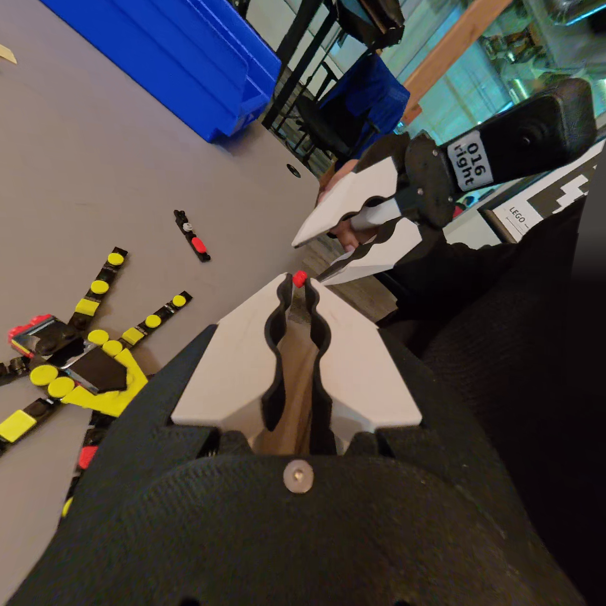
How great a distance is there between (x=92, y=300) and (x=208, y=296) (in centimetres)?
7.5

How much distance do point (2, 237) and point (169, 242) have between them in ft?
0.29

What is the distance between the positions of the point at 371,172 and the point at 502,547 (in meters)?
0.19

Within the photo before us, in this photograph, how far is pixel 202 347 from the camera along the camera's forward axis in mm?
86

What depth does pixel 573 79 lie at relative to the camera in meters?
0.14

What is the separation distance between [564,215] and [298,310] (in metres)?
0.30

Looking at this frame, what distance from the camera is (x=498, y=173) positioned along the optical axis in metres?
0.18

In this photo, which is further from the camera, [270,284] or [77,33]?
[77,33]

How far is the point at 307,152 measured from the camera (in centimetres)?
216.7

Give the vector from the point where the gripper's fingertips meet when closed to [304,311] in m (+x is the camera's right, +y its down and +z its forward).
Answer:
(0.002, 0.024, 0.138)

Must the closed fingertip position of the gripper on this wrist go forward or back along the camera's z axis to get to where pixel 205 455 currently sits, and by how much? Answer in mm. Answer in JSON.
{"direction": "back", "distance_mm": 94}

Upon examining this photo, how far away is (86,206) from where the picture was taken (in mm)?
178

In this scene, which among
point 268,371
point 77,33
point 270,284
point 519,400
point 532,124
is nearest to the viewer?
point 268,371

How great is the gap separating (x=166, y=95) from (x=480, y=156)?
0.34 metres

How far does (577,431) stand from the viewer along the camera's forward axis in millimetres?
147

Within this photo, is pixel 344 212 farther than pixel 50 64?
No

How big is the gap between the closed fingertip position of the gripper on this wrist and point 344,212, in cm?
5.2

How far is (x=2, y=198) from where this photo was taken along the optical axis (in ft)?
0.48

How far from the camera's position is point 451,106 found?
15.153ft

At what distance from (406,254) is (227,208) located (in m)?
0.20

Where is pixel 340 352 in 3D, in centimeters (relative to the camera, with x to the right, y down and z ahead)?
(1.3, 1.6, 8.4)

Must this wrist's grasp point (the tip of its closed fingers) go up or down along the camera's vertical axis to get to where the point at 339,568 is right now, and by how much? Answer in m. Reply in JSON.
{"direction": "down", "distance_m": 0.056}

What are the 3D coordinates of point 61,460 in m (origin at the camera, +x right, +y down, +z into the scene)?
(-0.104, 0.068, 0.109)

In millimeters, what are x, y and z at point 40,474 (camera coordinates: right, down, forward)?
(-107, 70, 104)

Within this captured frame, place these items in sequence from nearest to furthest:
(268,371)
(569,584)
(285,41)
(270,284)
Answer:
(569,584), (268,371), (270,284), (285,41)

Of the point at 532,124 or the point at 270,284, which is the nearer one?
the point at 270,284

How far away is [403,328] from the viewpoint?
319 mm
